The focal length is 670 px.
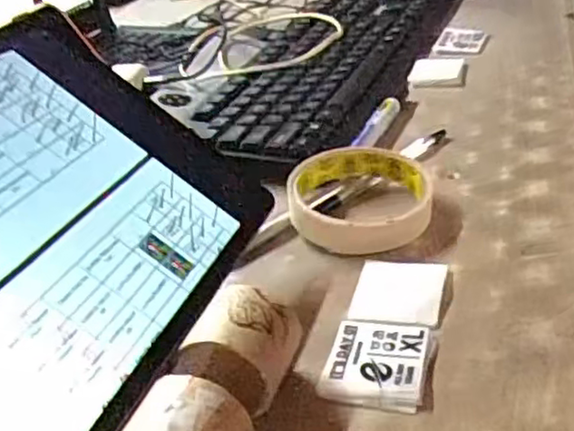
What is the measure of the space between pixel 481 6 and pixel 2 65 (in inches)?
23.06

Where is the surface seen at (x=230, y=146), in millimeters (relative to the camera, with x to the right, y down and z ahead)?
(-40, -49, 475)

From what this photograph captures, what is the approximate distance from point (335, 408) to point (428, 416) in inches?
1.53

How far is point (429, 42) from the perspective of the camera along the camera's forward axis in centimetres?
67.7

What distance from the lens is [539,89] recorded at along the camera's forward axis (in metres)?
0.546

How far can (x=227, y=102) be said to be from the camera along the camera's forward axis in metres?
0.539

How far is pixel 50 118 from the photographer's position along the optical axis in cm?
31.6

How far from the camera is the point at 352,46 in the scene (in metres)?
0.622

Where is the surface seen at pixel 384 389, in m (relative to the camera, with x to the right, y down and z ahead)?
(0.041, 0.073, 0.279)

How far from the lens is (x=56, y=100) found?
325 millimetres

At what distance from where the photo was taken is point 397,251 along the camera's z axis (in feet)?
1.256

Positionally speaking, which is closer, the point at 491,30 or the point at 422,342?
the point at 422,342

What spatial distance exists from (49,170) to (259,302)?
0.358 ft

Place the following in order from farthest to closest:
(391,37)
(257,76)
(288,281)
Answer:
(391,37) → (257,76) → (288,281)

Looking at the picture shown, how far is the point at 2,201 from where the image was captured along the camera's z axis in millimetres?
273

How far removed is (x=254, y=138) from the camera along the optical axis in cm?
47.9

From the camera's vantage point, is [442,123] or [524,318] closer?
[524,318]

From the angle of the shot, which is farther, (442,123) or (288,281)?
(442,123)

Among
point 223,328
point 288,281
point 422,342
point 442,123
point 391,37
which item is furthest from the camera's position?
point 391,37

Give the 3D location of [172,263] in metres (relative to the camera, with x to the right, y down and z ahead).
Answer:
(-0.051, 0.021, 0.297)

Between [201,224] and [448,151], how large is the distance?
224 mm

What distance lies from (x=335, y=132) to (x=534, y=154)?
5.49 inches

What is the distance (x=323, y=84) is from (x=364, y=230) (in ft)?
0.702
